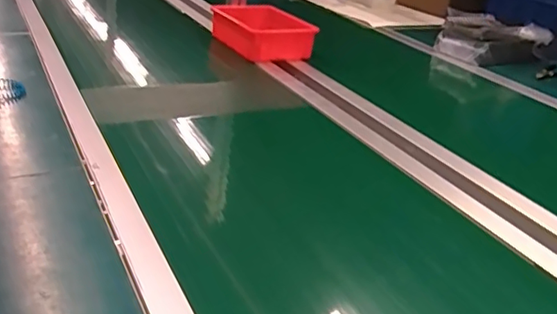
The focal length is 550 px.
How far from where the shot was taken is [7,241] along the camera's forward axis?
0.553m

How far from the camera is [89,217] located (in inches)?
24.01

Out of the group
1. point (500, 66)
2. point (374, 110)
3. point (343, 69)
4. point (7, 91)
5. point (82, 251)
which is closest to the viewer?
point (82, 251)

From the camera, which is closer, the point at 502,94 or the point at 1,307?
the point at 1,307

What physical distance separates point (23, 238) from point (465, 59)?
1.188 metres

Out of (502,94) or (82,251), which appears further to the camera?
(502,94)

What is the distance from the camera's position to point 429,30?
1.709m

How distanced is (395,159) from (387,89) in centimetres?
80.8

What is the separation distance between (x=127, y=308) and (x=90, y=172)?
0.264 m

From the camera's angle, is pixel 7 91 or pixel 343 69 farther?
pixel 343 69

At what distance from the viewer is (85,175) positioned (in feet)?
2.272

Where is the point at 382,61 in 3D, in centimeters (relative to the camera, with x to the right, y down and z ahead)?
(30.8, -28.4, 168.1)

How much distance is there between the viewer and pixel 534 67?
1.471 m

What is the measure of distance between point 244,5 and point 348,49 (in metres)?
0.472

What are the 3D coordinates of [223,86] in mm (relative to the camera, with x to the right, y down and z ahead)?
(-109, -139, 1086)

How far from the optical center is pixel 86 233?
0.579 metres

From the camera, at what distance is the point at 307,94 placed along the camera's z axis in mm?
1085

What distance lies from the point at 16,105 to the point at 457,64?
1068 mm

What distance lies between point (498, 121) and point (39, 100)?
1.152m

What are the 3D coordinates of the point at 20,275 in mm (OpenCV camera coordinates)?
(-248, 114, 512)

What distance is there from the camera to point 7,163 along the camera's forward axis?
693 millimetres

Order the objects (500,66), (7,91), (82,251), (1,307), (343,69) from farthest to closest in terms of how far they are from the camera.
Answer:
(343,69) → (500,66) → (7,91) → (82,251) → (1,307)

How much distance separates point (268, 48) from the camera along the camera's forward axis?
122.3cm
